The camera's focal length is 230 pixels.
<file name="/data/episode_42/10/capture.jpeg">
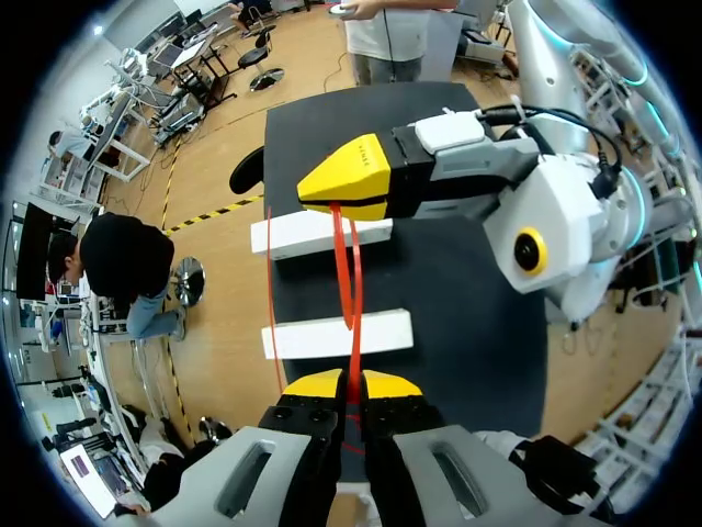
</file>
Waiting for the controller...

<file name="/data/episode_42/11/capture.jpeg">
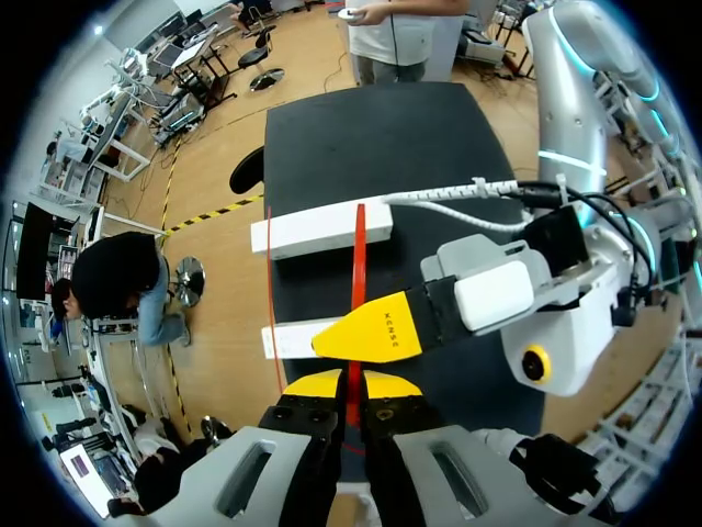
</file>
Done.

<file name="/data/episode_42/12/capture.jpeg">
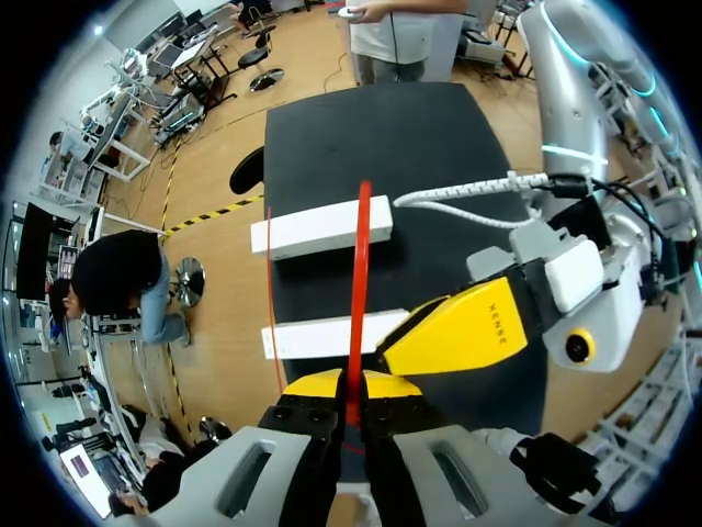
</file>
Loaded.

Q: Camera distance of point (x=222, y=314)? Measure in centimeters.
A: 135.3
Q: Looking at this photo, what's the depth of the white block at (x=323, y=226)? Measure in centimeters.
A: 42.3
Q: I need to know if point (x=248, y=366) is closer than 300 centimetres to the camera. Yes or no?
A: Yes
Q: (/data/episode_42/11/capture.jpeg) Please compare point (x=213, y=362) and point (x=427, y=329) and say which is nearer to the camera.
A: point (x=427, y=329)
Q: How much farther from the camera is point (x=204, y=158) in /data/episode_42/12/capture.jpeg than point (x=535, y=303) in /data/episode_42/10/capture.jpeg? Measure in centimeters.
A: 107.4
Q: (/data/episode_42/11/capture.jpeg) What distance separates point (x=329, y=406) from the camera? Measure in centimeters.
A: 8.0
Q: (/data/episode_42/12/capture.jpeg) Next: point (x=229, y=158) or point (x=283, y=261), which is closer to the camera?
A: point (x=283, y=261)
